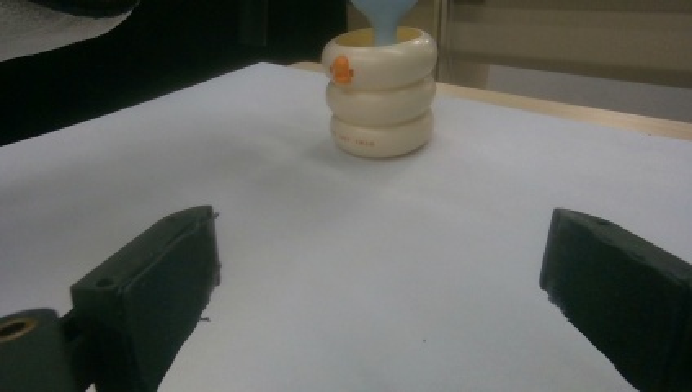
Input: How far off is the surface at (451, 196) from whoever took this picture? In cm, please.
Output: Looks like 27.8 centimetres.
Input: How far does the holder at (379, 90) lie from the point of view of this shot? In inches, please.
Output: Its depth is about 11.6 inches.
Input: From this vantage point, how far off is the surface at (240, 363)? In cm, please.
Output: Around 18.1 centimetres.
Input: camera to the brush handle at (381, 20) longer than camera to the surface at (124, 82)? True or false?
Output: false
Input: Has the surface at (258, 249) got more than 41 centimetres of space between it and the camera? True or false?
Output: false
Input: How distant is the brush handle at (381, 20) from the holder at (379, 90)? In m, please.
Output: 0.061 metres
